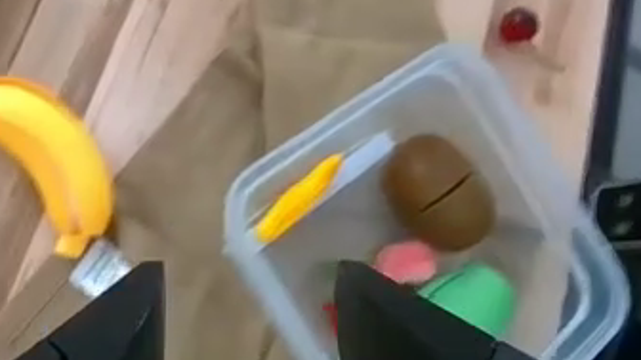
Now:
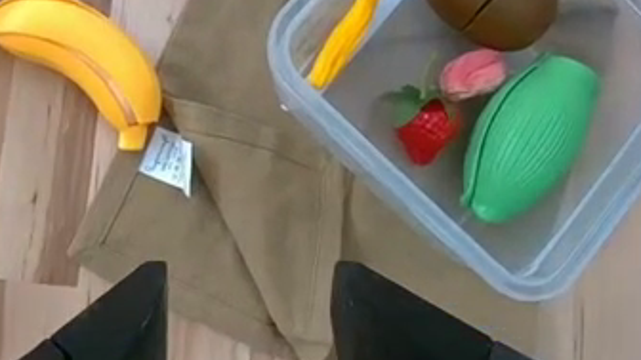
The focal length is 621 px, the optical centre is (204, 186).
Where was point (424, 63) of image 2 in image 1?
[364, 242]
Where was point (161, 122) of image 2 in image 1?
[104, 236]
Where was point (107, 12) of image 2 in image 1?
[82, 114]
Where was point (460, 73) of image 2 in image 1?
[394, 260]
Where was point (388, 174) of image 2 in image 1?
[309, 349]
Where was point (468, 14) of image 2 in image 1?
[414, 209]
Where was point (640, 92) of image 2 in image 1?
[549, 319]
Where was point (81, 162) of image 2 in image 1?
[13, 255]
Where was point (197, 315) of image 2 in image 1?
out of view
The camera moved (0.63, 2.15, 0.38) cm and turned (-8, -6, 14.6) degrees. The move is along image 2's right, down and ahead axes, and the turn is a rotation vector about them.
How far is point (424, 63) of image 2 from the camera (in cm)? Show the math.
In image 1: (364, 242)
Lens distortion: small
Corrected for the turn = (364, 242) rotated by (8, 6, -14.6) degrees = (434, 104)
Parallax in y = 104 - 63 = 41 px
Pixels from centre = 104 - 186 = -82 px
Depth = (focal length × move down - pixels from centre × move ahead) / parallax = (621 × 2.15 - (-82) × 0.38) / 41 = (1335.15 - (-31.16)) / 41 = 1366.31 / 41 = 33.3 cm
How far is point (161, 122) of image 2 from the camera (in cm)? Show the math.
In image 1: (104, 236)
Lens distortion: small
Corrected for the turn = (104, 236) rotated by (8, 6, -14.6) degrees = (174, 165)
Parallax in y = 165 - 122 = 43 px
Pixels from centre = 165 - 186 = -21 px
Depth = (focal length × move down - pixels from centre × move ahead) / parallax = (621 × 2.15 - (-21) × 0.38) / 43 = (1335.15 - (-7.98)) / 43 = 1343.13 / 43 = 31.2 cm
